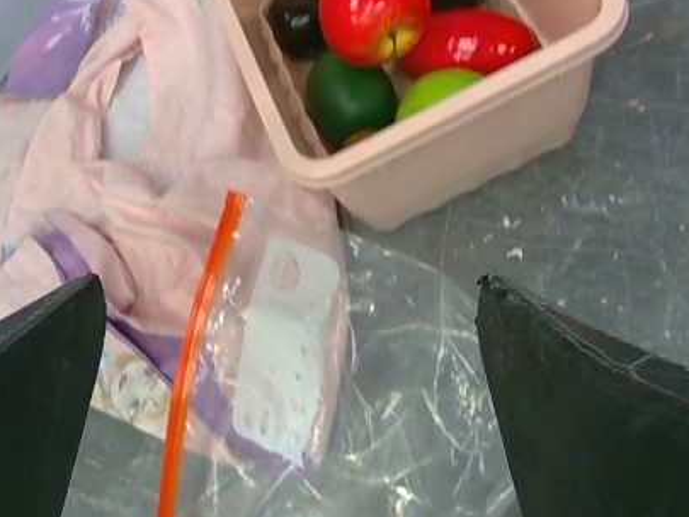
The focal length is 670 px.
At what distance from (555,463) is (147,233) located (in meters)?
0.45

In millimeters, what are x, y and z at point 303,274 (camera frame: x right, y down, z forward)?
(-26, 10, 423)

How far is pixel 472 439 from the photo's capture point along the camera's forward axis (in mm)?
441

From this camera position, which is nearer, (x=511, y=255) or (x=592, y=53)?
(x=592, y=53)

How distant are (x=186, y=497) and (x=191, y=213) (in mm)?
206

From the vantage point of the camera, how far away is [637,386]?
0.291 ft

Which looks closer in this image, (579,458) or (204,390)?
(579,458)

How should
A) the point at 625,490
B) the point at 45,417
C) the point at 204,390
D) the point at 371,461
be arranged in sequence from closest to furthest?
the point at 625,490, the point at 45,417, the point at 371,461, the point at 204,390

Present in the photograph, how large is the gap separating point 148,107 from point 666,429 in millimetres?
621

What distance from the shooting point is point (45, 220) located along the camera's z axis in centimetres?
58.5

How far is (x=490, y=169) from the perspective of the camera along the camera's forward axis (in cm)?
47.3

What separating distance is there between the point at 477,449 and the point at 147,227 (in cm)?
29.0

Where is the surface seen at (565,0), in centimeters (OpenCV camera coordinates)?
(14.0, -16.4, 41.9)

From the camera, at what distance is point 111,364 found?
0.53 metres

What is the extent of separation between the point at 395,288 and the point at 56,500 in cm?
38.2

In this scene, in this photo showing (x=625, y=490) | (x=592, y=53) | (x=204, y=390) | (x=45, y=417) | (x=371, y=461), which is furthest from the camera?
(x=204, y=390)

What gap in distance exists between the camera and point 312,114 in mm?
522

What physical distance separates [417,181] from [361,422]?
0.17 meters

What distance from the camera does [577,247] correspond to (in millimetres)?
467

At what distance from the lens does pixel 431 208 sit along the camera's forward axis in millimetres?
499

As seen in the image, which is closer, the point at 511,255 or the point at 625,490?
the point at 625,490

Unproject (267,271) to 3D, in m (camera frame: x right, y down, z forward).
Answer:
(-0.048, 0.008, 0.416)

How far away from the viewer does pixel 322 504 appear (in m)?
0.45
